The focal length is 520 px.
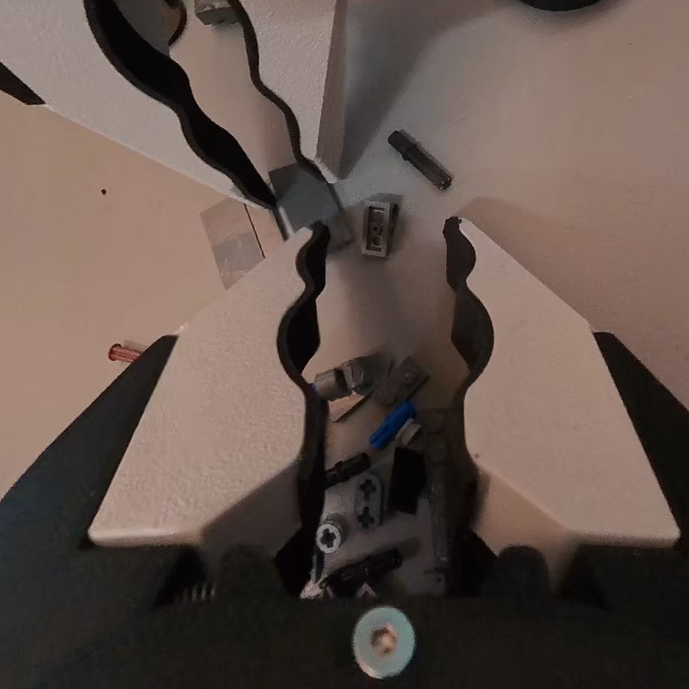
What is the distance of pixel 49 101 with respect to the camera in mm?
108

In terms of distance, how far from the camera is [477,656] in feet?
0.168

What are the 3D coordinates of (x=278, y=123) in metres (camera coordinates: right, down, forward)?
(-0.022, -0.076, 0.171)

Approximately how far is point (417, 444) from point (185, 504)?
0.086 metres

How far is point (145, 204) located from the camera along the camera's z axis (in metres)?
0.187

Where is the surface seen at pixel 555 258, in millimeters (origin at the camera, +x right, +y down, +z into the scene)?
(59, -24, 138)

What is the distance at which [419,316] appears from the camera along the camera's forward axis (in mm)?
150

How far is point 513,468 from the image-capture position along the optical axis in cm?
7.0

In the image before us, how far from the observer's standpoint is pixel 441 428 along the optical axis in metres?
0.143

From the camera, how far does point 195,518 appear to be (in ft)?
0.225

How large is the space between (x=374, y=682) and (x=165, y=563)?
0.028m

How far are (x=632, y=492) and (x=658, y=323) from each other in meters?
0.080

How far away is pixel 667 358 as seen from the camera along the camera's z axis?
127mm

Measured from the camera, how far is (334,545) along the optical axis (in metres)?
0.151

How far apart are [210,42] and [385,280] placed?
0.377 ft

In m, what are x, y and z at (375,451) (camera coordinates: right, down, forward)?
(0.010, 0.029, 0.153)
